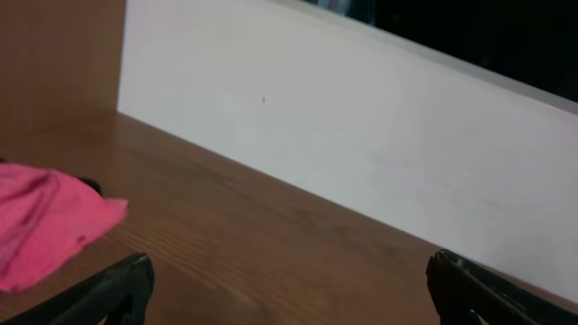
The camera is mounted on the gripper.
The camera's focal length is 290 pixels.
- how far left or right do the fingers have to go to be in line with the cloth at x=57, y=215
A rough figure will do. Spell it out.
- left by thirty-two centimetres
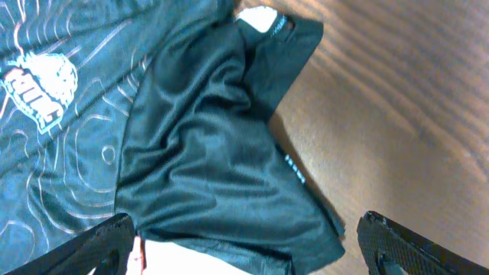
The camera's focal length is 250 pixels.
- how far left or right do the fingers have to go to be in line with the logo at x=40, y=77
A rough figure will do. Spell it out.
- left by seventeen centimetres
